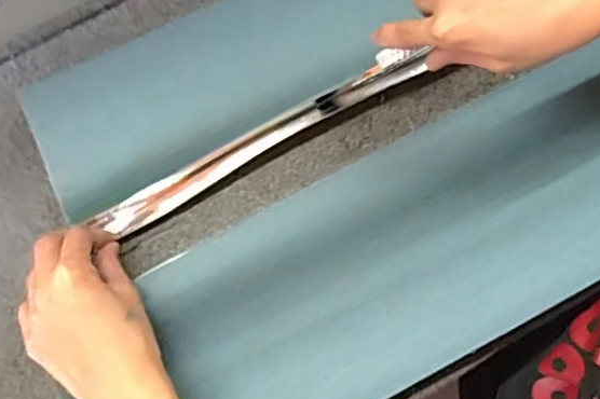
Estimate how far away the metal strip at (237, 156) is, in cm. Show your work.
Opposite edges: (101, 231), (428, 50)
Actual size ≈ 26.4 cm
Size in pixels = √((428 - 101)² + (231 - 50)²) = 374 px
Focal length ≈ 670 px
Distance from the camera = focal length × actual size / size in pixels = 670 × 26.4 / 374 = 47.3 cm
